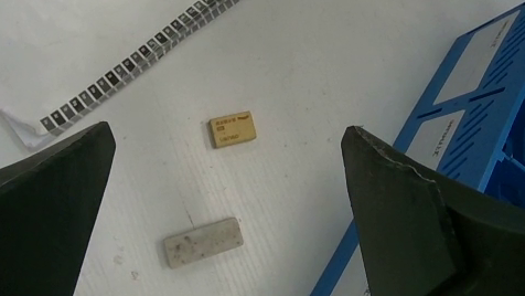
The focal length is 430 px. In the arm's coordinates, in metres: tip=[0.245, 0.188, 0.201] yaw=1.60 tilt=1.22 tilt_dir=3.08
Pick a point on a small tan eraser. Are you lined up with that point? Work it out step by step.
Small tan eraser: pixel (234, 128)
Spot straight below the gripper: (178, 186)
Error right in the picture ≈ 0.038 m
Error up in the picture ≈ 0.043 m
Picture right, in the arm's axes = (cos(yaw), sin(yaw)) = (cos(1.60), sin(1.60)) = (-0.029, 1.000)
Picture up, in the arm's axes = (-sin(yaw), cos(yaw)) = (-1.000, -0.029)
Move = error right × picture right + error up × picture up = 0.038 × (-0.029, 1.000) + 0.043 × (-1.000, -0.029) = (-0.044, 0.037) m
Goal = tip + move = (0.245, 0.188) + (-0.044, 0.037) = (0.201, 0.225) m
Length of the move = √((-0.044)² + 0.037²) = 0.057 m
Lined up (within 0.02 m)? 0.057 ≥ 0.02, so no
